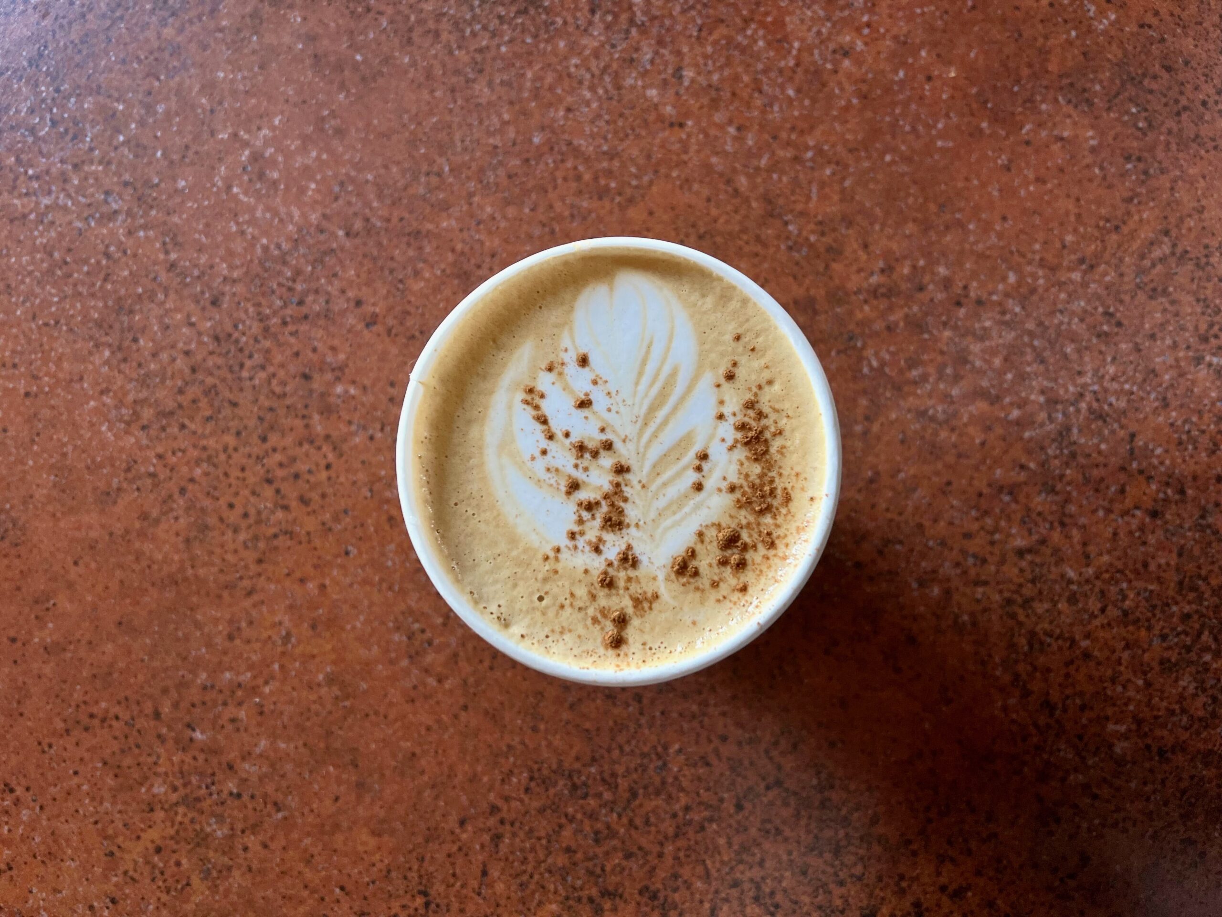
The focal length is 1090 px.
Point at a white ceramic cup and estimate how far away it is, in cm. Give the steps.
Pixel: (440, 566)
Edges: (407, 522), (836, 423)
Apparent span = √((836 - 407)² + (522 - 423)²) = 440 px
Real span ≈ 9.0 cm
Depth = focal length · real span / apparent span = 1090 · 9.0 / 440 = 22.3 cm
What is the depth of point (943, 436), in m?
0.274
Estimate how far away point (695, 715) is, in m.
0.273
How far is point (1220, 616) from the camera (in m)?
0.269
